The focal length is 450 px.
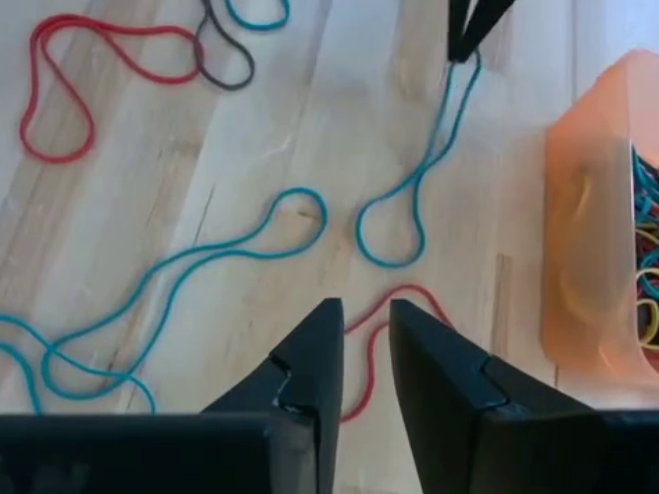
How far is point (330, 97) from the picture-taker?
26.2cm

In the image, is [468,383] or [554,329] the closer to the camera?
[468,383]

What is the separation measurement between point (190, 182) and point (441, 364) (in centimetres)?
18.2

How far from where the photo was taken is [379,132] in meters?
0.265

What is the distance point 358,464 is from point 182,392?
88 mm

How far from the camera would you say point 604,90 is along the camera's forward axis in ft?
0.836

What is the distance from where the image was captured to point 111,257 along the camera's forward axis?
0.205 m

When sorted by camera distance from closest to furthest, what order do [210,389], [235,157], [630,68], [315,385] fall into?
[315,385]
[210,389]
[235,157]
[630,68]

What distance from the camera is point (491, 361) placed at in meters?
0.074

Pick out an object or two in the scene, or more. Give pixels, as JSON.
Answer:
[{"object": "red band", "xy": [375, 308]}]

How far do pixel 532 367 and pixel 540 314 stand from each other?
32mm

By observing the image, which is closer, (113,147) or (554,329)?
(113,147)

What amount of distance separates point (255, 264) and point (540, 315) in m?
0.168

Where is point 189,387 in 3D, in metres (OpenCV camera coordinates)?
(-0.062, 0.062, 0.200)

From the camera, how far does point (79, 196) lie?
0.208m

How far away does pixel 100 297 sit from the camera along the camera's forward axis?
0.200 meters

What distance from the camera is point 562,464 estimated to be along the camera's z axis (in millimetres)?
44

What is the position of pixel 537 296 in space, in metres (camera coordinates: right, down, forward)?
(0.124, 0.029, 0.266)
